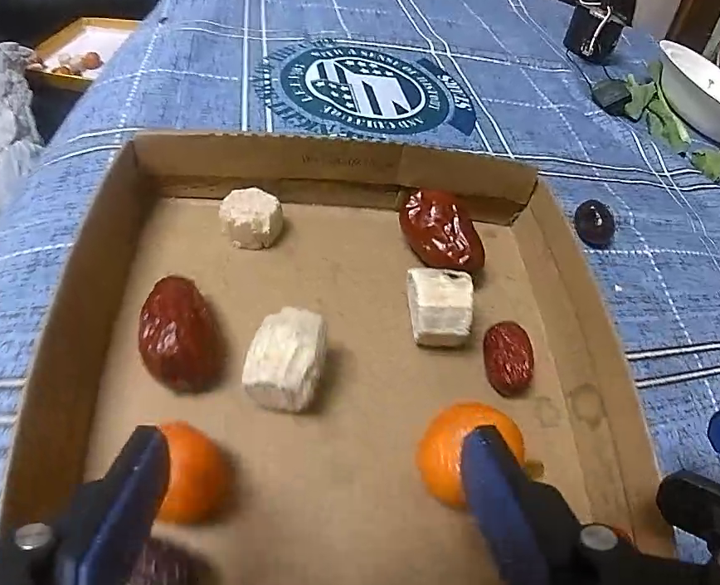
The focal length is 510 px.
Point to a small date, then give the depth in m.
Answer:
[508, 358], 0.190 m

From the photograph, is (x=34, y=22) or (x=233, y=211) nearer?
(x=233, y=211)

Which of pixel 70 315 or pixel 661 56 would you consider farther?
pixel 661 56

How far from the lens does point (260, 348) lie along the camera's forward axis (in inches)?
6.38

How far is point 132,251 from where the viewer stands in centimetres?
20.5

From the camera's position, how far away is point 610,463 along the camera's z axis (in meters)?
0.17

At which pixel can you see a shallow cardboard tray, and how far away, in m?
(595, 309), 0.195 m

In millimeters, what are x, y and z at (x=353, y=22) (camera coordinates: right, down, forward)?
(-1, -232, 397)

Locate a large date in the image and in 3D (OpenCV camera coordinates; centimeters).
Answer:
[181,333], at (-5.9, 1.4, 16.2)

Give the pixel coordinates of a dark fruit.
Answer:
[593, 221]

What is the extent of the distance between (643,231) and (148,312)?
0.940 feet

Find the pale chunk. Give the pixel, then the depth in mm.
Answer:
[284,358], 159 mm

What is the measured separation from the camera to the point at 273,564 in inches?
5.54

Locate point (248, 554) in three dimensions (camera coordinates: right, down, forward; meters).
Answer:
(-0.033, 0.082, 0.141)

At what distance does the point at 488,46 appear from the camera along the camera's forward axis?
0.42 meters

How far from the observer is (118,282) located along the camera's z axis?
190 mm

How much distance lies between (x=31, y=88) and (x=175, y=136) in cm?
85.8

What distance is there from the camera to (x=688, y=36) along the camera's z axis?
111.3 cm

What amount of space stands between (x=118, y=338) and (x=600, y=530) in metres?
0.17

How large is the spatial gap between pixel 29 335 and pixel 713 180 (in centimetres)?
48.5

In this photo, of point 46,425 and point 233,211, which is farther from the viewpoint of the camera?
point 233,211

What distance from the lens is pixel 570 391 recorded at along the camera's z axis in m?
0.20
